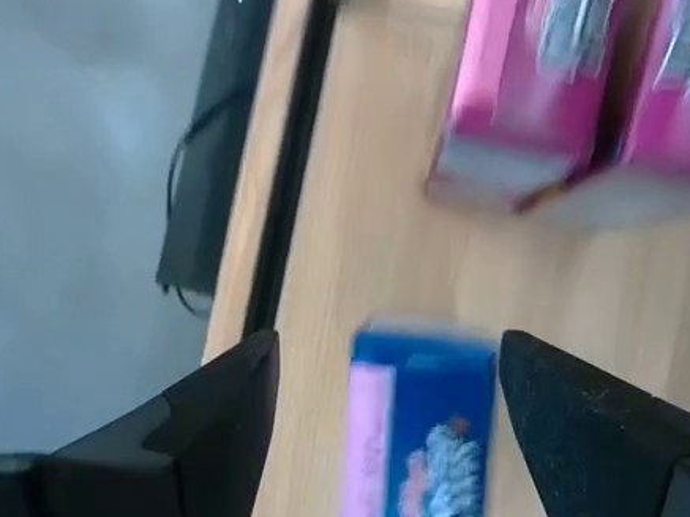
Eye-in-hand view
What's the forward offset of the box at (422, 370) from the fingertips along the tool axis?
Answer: Around 1.9 centimeters.
